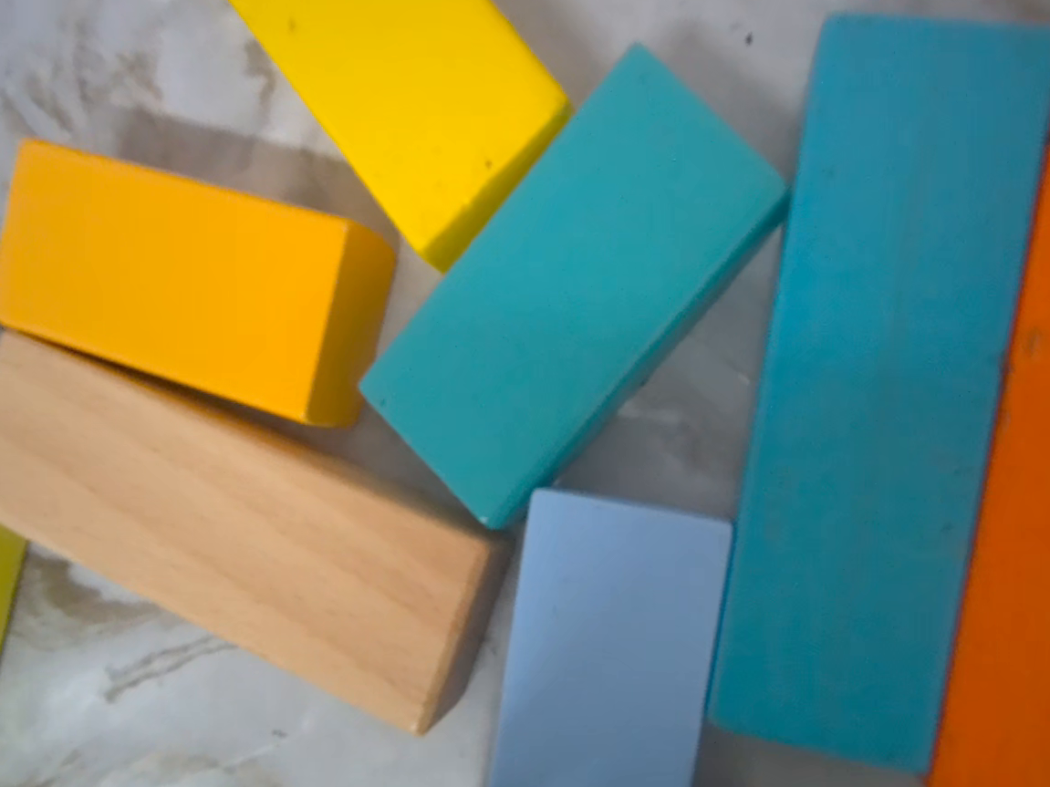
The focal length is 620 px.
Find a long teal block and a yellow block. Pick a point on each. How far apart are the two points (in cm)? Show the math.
Long teal block: at (644, 208), depth ≈ 8.2 cm
Yellow block: at (437, 102), depth ≈ 8.7 cm
Gap in the image plane ≈ 3.3 cm
Depth gap = 8.7 - 8.2 = 0.5 cm
Distance = √(gap in the image plane² + depth gap²) = √(3.3² + 0.5²) = 3.3 cm
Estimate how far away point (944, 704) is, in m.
0.079
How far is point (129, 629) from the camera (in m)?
0.114
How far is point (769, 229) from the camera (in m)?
0.085
